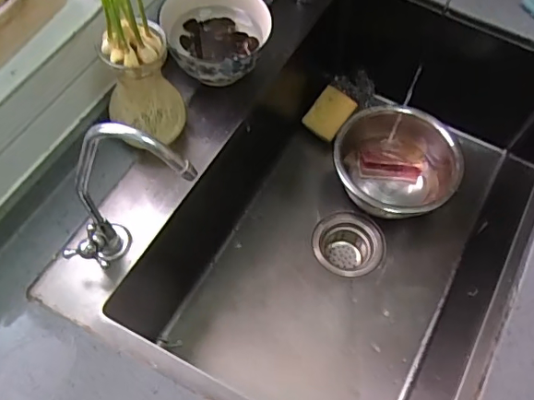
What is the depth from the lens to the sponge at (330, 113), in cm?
85.7
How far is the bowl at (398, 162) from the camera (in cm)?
79.2
